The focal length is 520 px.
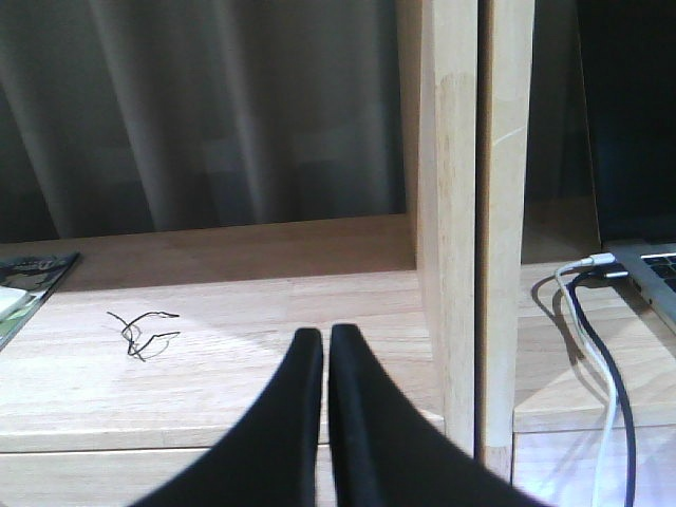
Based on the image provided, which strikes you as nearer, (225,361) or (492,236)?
(492,236)

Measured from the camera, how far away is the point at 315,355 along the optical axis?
10.0 cm

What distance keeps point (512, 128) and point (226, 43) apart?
1.416ft

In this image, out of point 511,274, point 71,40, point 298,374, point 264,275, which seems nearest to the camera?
point 298,374

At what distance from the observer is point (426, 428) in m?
0.076

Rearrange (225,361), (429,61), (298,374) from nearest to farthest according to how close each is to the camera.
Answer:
1. (298,374)
2. (429,61)
3. (225,361)

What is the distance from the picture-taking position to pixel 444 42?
0.744 ft

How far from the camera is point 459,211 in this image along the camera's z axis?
10.14 inches

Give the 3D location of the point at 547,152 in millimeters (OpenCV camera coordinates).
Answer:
(258, -92, 610)

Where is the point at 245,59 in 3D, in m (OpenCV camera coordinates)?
(-0.091, -0.198, 0.600)

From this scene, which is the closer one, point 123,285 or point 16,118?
point 123,285

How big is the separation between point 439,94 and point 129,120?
49.1 centimetres

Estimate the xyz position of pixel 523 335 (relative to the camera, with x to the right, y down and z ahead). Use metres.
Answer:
(0.143, 0.075, 0.381)

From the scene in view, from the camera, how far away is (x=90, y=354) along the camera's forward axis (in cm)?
41.7

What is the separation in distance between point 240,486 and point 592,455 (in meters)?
0.338

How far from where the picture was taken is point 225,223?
0.678m

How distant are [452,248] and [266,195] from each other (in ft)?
1.399

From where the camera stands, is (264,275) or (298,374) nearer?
(298,374)

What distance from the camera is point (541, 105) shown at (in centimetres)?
58.3

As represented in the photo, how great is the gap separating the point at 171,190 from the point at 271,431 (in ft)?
2.031

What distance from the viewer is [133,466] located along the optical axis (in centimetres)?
35.0

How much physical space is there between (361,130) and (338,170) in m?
0.058

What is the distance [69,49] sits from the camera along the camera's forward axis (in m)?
0.606
